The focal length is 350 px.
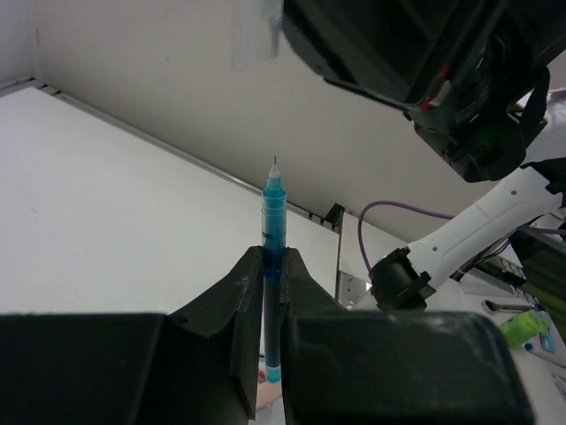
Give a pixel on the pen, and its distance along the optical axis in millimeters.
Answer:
(273, 221), 133 millimeters

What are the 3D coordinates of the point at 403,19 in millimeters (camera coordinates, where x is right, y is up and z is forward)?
(42, 70, 121)

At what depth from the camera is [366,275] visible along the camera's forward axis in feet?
2.29

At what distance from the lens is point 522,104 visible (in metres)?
0.25

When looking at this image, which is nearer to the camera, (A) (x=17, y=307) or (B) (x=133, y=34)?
(A) (x=17, y=307)

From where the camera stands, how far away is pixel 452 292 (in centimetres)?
78.3

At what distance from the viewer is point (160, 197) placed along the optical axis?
615 millimetres

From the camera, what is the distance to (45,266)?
1.429ft

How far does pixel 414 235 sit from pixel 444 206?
0.334ft

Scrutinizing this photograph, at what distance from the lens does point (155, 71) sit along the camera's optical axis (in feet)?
2.39

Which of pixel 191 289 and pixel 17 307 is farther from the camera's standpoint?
pixel 191 289

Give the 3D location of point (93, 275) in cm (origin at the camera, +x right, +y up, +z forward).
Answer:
(-25.4, -7.8, 45.4)

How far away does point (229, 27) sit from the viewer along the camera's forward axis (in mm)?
654

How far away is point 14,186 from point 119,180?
0.15 m

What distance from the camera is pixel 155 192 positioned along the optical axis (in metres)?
0.62

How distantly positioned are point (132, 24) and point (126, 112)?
195 mm

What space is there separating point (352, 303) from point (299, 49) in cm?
52.9

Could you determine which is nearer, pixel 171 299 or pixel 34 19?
pixel 171 299
